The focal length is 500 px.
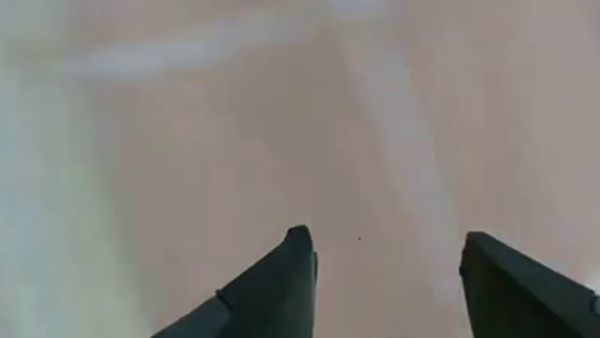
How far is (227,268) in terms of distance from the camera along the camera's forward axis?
0.22 m

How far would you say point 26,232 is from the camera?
21.6 centimetres

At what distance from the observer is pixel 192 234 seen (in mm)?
221

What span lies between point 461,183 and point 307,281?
160 mm

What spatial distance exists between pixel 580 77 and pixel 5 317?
11.11 inches

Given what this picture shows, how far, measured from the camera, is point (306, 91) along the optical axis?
227mm

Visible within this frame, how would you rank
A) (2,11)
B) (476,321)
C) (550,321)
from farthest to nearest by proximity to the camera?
(2,11), (476,321), (550,321)

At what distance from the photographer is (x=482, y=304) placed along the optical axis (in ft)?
0.30

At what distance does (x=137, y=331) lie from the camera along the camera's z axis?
0.715 ft

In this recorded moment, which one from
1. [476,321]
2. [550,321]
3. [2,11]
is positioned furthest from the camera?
[2,11]

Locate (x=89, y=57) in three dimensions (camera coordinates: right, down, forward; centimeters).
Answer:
(-8.7, -4.7, 22.0)

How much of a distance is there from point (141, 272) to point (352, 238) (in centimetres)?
9.1

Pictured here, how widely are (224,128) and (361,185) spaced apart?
0.07m

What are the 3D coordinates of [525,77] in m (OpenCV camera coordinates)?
(0.112, -0.045, 0.236)

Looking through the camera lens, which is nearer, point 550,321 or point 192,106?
point 550,321

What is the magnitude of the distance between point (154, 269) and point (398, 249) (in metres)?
0.11

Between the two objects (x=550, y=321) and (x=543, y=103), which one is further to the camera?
(x=543, y=103)

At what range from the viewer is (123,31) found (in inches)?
8.73

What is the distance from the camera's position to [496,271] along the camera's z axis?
8.3cm

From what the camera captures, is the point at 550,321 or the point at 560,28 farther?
the point at 560,28

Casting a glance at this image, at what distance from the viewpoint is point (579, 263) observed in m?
0.23

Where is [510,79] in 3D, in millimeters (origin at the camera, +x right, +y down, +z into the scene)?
(103, -44, 235)

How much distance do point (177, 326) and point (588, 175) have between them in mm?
235
